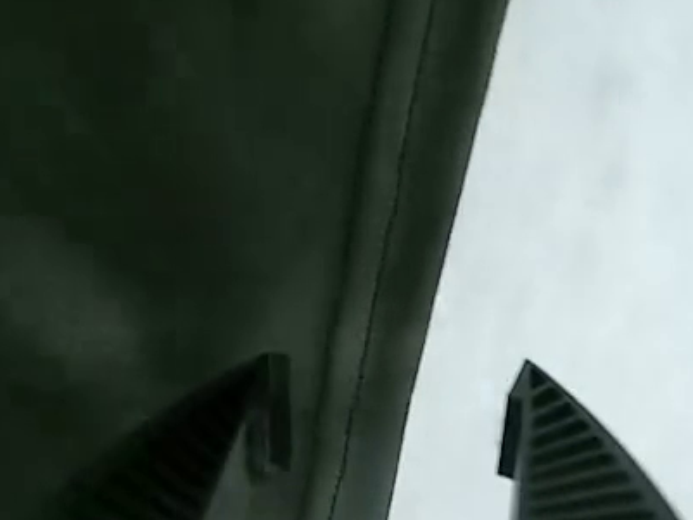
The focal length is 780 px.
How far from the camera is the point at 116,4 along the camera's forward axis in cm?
13.0

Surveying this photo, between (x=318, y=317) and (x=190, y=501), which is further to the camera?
(x=318, y=317)

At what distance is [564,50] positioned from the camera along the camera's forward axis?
0.136 m

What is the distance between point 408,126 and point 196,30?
39 mm

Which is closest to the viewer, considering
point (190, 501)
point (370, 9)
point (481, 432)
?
point (190, 501)

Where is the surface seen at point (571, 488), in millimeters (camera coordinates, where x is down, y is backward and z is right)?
(27, -94, 27)

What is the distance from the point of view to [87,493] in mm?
93

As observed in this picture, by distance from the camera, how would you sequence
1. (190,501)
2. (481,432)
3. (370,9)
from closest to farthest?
(190,501)
(370,9)
(481,432)

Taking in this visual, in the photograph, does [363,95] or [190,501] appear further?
[363,95]

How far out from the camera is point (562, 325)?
153mm

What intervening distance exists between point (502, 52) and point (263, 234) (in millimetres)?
53

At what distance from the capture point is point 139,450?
102 mm

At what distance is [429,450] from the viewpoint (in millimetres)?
164

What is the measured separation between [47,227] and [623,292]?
4.28 inches

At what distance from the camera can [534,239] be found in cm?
14.7

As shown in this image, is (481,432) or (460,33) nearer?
(460,33)

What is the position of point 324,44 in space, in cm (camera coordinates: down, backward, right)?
(-3.6, -13.2, -0.4)

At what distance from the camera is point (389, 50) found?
131mm

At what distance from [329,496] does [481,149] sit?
7.5 cm

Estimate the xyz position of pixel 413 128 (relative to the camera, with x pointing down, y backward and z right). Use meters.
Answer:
(-0.023, -0.136, 0.012)

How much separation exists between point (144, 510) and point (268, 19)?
0.081 metres

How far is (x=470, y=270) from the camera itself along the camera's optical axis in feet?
0.492

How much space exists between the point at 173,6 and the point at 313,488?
9.5cm
